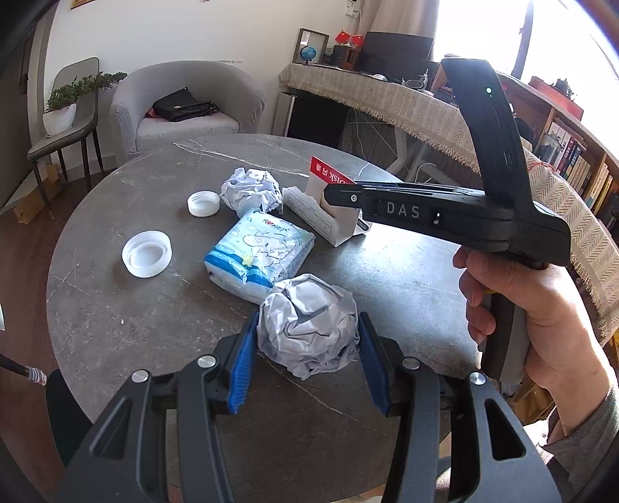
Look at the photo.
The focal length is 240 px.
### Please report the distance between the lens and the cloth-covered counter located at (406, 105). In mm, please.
738 millimetres

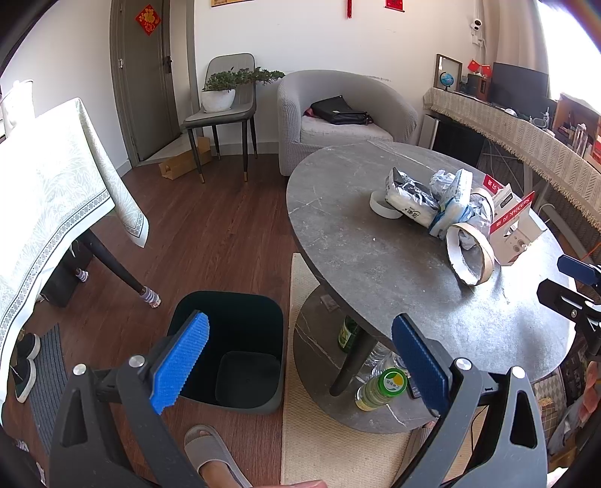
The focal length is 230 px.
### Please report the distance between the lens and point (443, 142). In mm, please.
1243 millimetres

